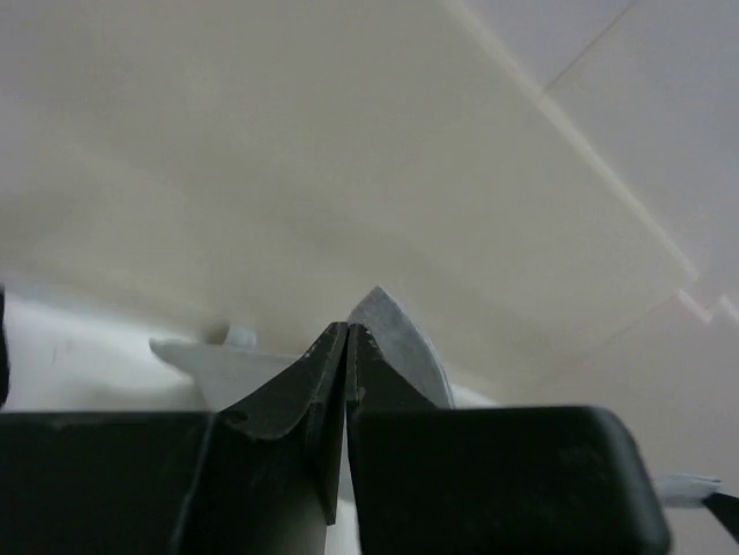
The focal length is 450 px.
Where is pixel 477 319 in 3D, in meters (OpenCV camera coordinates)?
(0.197, 0.060, 0.762)

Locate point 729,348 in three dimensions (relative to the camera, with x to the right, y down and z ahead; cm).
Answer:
(61.4, 10.7, 74.2)

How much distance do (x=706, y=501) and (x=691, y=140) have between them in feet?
1.590

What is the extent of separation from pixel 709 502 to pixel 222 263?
539 millimetres

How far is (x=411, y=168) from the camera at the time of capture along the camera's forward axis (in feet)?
1.773

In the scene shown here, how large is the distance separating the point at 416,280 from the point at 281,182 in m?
0.255

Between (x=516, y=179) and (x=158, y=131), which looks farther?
(x=516, y=179)

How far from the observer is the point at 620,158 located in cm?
60.2

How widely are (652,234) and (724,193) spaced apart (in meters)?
0.112

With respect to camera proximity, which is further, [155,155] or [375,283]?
[375,283]

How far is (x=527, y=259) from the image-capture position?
68.3 cm

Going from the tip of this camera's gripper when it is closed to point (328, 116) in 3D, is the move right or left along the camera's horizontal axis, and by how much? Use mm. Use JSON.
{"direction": "left", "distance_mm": 30}

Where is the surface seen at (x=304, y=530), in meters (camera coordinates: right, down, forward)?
(-0.009, 0.039, 0.070)

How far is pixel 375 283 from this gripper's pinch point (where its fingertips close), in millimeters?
510

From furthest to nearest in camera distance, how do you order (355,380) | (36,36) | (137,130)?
(137,130) → (36,36) → (355,380)

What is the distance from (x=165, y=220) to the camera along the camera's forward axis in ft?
1.736

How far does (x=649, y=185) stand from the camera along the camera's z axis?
641 millimetres

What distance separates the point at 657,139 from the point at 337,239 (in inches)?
17.48

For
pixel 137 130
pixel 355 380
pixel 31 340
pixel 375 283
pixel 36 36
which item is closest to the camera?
pixel 355 380

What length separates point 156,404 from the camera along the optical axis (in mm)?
559

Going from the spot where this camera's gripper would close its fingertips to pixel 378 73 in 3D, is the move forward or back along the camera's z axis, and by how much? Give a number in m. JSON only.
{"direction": "forward", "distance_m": 0.310}

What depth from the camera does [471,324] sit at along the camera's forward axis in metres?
0.767

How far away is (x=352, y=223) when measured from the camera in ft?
1.899

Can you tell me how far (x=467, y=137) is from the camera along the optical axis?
526mm

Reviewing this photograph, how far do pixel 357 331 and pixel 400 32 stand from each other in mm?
402

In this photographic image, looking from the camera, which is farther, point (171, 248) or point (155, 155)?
point (171, 248)

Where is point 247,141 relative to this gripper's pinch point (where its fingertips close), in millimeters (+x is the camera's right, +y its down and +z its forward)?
(-117, -169, 332)
